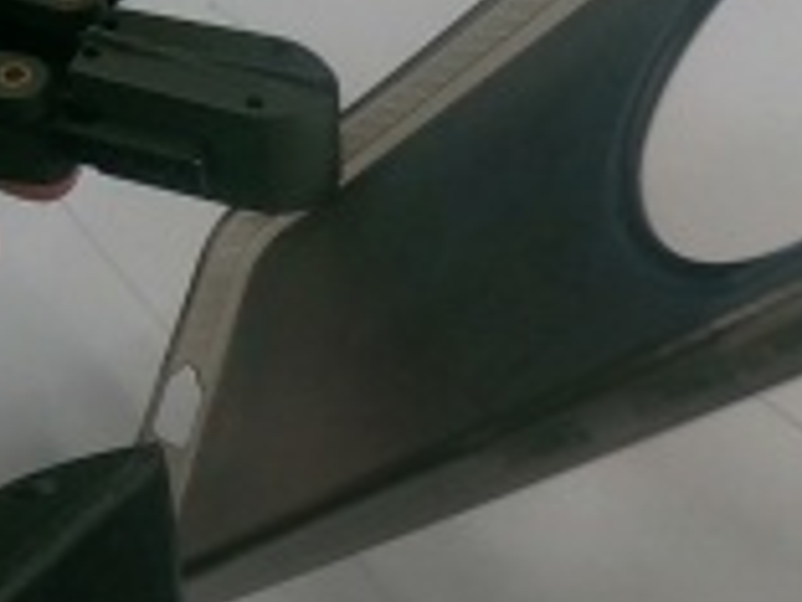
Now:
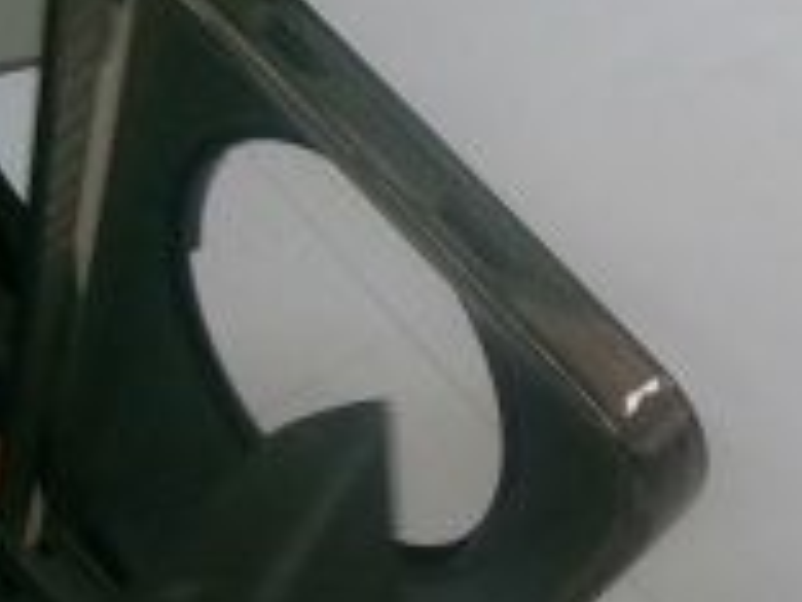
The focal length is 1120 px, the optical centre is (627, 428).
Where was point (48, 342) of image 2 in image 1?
moved
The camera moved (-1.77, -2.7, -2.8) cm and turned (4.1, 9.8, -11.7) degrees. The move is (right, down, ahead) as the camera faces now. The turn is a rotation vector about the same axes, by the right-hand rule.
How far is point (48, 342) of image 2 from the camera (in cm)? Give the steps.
In image 1: it moved, so can't triangulate
Estimated depth ≈ 16.0 cm
